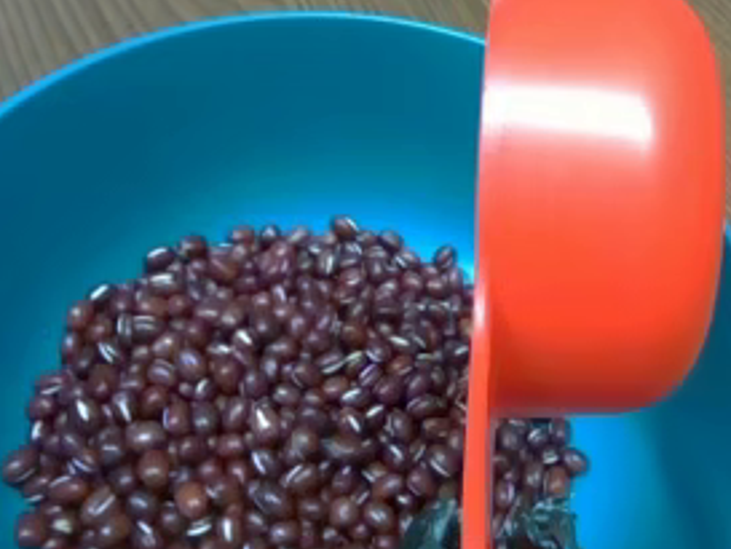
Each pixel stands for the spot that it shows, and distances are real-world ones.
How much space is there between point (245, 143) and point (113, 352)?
61 mm

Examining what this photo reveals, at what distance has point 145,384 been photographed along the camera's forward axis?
0.20 metres

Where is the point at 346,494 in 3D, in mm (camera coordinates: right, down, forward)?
(-3, 47, 193)

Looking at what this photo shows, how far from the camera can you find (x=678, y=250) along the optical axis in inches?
3.69

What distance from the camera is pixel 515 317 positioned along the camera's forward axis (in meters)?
0.10

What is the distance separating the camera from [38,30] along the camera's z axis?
1.168 feet

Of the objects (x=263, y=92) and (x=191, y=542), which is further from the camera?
(x=263, y=92)

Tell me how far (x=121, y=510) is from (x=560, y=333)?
0.12 metres

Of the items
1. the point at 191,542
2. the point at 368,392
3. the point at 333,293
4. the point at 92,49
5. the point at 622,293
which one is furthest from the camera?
the point at 92,49

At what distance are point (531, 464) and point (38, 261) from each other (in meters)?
0.12

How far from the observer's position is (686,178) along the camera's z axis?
0.306 ft

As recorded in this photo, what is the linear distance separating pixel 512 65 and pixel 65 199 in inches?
5.43

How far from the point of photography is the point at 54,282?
20.9 centimetres

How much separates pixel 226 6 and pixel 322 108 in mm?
169

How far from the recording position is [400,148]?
0.23 metres

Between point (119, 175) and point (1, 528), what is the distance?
8.1 cm

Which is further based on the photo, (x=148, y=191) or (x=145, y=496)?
(x=148, y=191)

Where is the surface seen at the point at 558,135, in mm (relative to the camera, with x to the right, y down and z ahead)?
(21, -15, 94)

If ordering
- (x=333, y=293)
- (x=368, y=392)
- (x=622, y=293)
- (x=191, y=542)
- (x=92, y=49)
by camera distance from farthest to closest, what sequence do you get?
(x=92, y=49), (x=333, y=293), (x=368, y=392), (x=191, y=542), (x=622, y=293)

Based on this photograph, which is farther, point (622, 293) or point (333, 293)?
point (333, 293)

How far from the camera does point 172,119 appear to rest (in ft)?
0.71

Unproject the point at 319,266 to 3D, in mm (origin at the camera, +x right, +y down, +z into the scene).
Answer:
(-11, -2, 235)

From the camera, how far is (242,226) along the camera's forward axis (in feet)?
0.79
